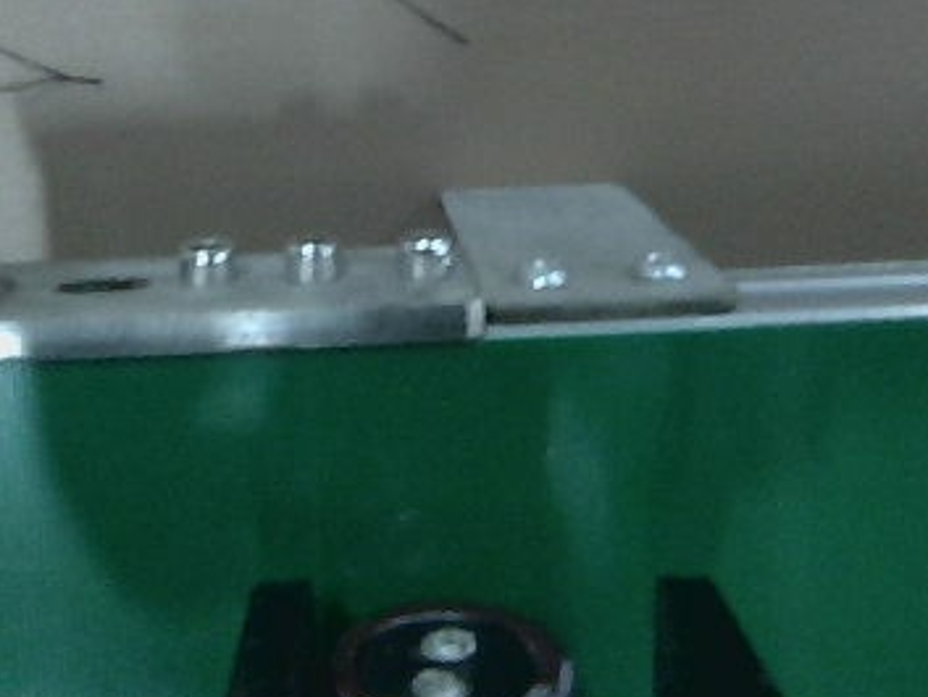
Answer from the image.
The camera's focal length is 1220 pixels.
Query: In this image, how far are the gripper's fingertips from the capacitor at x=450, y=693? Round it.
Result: About 0.02 m
